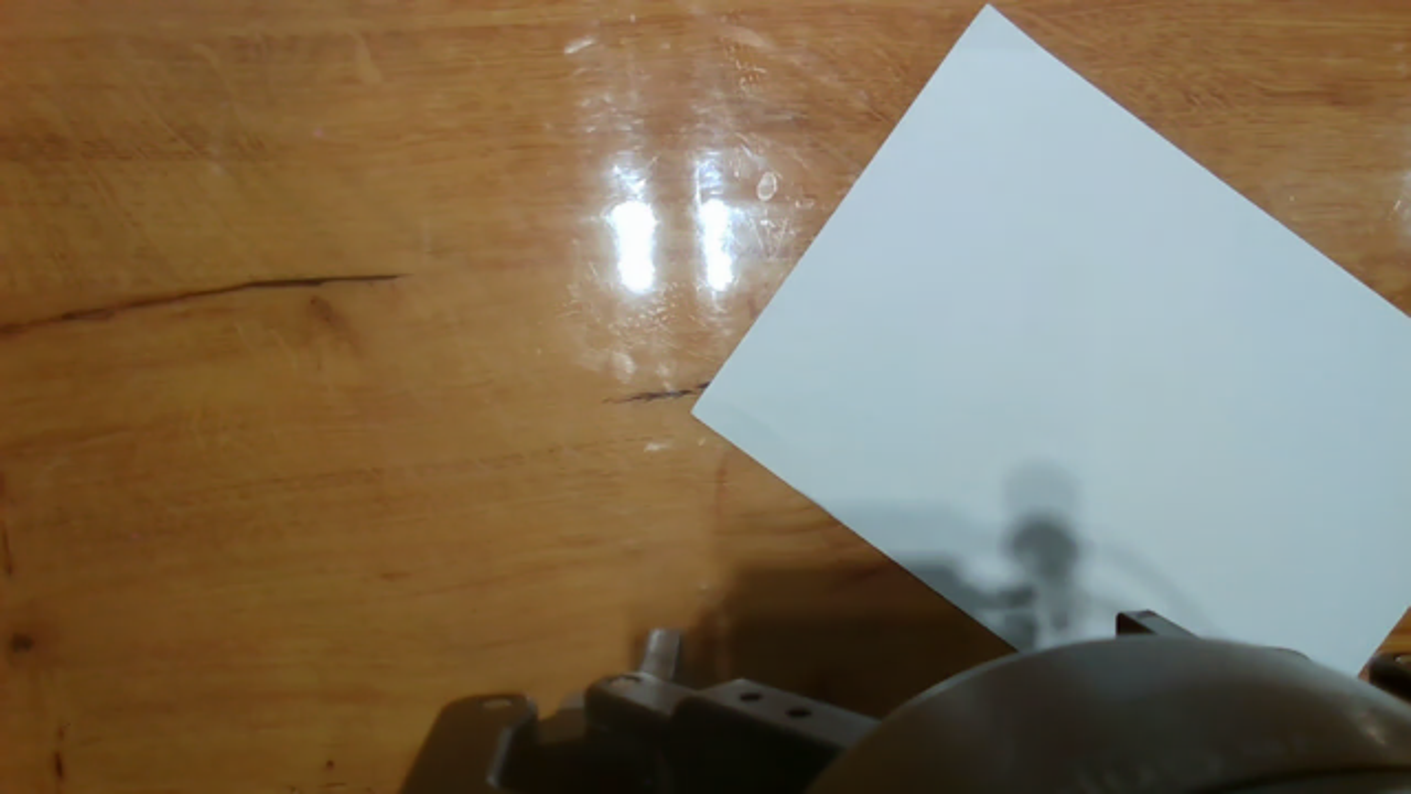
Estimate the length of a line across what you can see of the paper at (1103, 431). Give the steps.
Physical size: about 20.8 cm
Edges: (973, 612), (1262, 214)
Apparent size = sqrt((1262 - 973)^2 + (612 - 214)^2) = 492 px
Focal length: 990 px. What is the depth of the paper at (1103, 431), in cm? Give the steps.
Depth = focal length * physical size / apparent size = 990 * 20.8 / 492 = 41.9 cm
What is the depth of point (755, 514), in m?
0.429
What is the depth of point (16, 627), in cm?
43.3
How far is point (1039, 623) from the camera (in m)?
0.429
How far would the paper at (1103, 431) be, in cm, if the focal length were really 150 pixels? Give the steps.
Depth = focal length * physical size / apparent size = 150 * 20.8 / 492 = 6.3 cm
